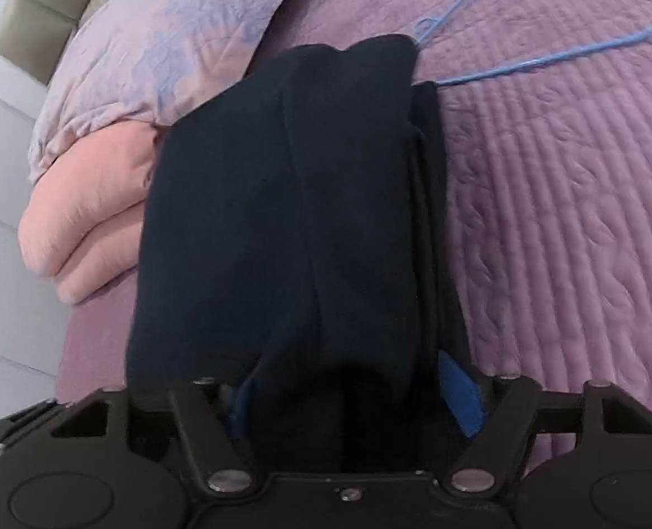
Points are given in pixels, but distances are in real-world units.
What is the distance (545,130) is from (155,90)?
16.97 inches

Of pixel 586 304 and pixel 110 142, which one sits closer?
pixel 586 304

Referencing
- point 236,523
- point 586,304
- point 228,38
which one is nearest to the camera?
point 236,523

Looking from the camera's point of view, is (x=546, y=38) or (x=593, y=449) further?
(x=546, y=38)

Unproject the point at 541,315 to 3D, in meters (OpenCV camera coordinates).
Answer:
(0.098, 0.024, 0.170)

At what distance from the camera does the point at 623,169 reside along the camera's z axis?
159mm

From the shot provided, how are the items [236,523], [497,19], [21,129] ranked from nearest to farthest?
[236,523] < [497,19] < [21,129]

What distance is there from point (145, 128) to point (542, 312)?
18.75 inches

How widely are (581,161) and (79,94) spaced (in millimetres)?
657

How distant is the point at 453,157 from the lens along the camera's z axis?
0.797 ft

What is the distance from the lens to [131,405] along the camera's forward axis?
0.08 meters

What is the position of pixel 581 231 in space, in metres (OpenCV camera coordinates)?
(0.120, -0.016, 0.169)

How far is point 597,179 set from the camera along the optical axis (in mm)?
169

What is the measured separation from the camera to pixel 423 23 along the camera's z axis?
0.33 metres

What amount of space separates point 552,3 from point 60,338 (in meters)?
1.71

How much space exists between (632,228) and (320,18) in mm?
492

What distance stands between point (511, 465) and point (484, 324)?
0.466 feet

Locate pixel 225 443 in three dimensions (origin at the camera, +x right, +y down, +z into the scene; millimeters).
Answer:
(-18, 31, 66)

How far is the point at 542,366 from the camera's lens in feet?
0.53

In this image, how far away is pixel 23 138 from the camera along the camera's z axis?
1317mm

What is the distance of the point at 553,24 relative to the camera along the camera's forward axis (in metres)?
0.22

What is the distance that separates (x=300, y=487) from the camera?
0.06 m

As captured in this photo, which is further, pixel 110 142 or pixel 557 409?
pixel 110 142
